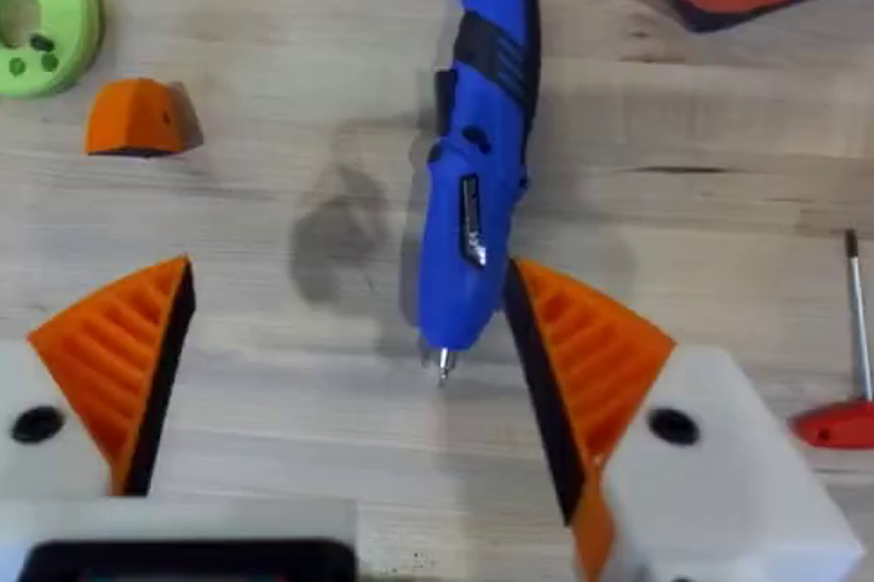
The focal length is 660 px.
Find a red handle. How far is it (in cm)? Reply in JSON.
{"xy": [865, 424], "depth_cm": 37.1}
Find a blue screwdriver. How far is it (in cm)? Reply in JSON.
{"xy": [479, 169], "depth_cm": 33.8}
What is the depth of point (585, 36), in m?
0.366
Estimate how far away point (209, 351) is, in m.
0.402
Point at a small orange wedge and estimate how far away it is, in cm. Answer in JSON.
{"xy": [139, 119], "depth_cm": 31.8}
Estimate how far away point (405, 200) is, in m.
0.384
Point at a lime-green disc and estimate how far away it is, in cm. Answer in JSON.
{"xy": [17, 17], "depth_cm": 38.0}
